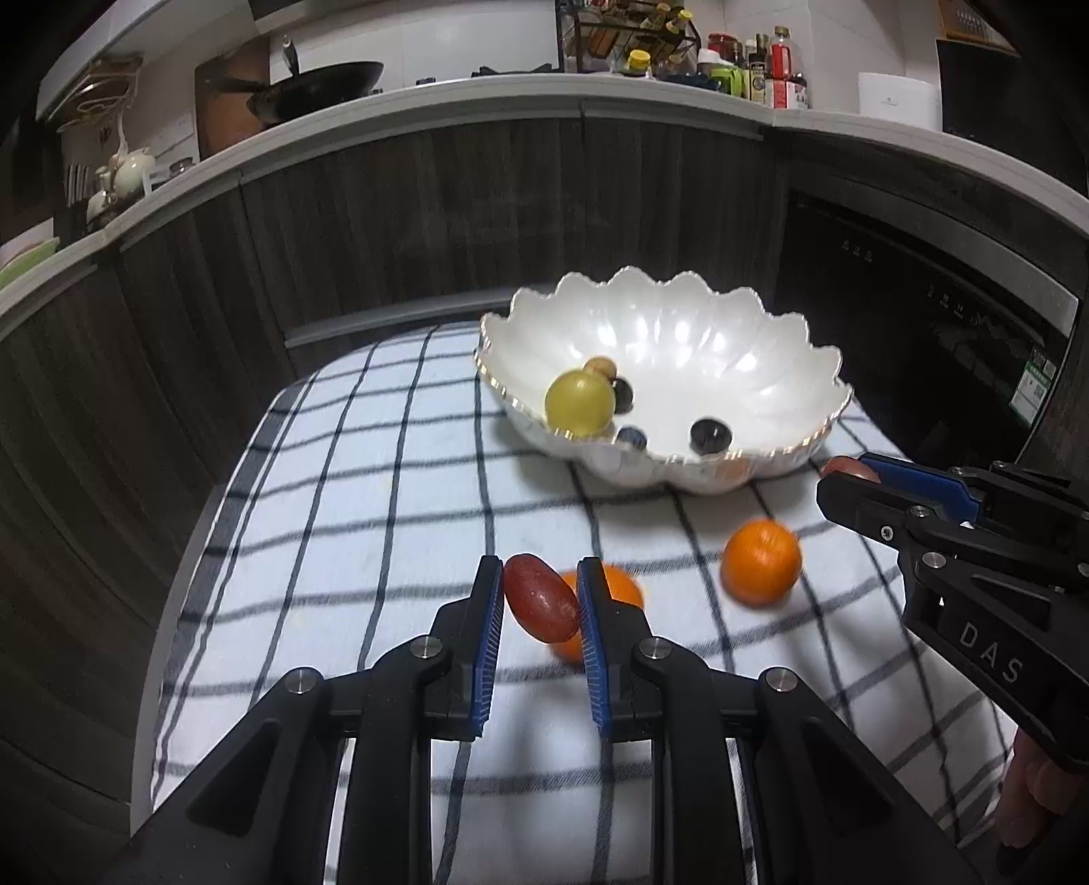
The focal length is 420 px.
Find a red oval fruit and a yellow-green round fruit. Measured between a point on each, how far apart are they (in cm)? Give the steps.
Red oval fruit: pixel (542, 603), depth ≈ 10.8 cm
Yellow-green round fruit: pixel (580, 401), depth ≈ 26.8 cm
Offset in the image plane ≈ 8.2 cm
Depth offset = 26.8 - 10.8 = 16.0 cm
Straight-line distance = √(offset in the image plane² + depth offset²) = √(8.2² + 16.0²) = 18.0 cm
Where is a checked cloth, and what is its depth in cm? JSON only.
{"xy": [383, 471], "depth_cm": 28.8}
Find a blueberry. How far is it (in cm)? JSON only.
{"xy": [708, 434], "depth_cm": 26.2}
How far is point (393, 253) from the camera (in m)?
0.62
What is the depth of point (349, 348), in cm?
71.7
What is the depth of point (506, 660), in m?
0.18
